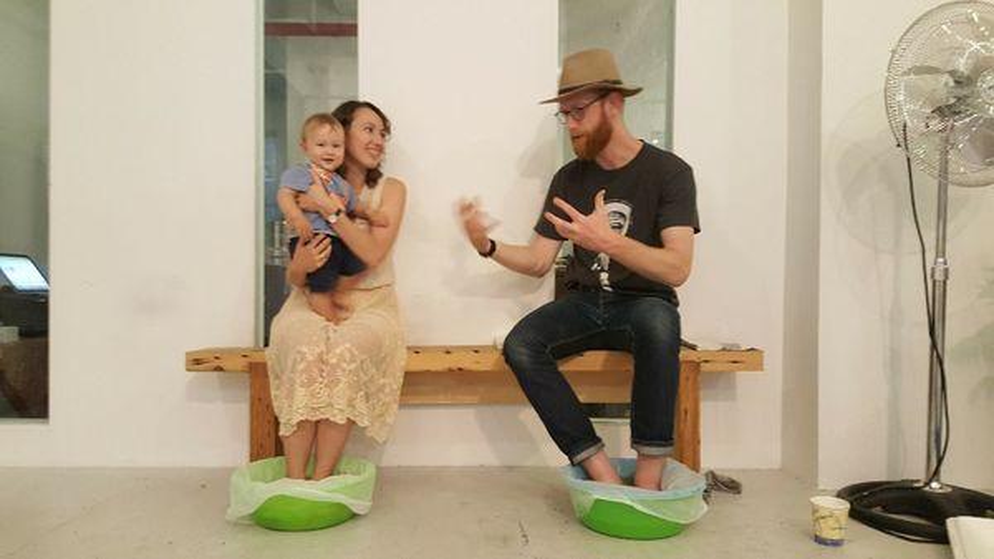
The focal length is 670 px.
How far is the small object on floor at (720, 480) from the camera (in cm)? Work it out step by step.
Edges: (704, 481), (741, 483)
Actual size ≈ 12.6 cm
Size in pixels = √((741 − 704)² + (483 − 481)²) = 37 px
Distance = focal length × actual size / size in pixels = 670 × 12.6 / 37 = 228.2 cm
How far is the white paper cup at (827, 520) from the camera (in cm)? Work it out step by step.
Edges: (829, 495), (829, 546)
Actual size ≈ 13.5 cm
Size in pixels = 546 − 495 = 51 px
Distance = focal length × actual size / size in pixels = 670 × 13.5 / 51 = 177.4 cm
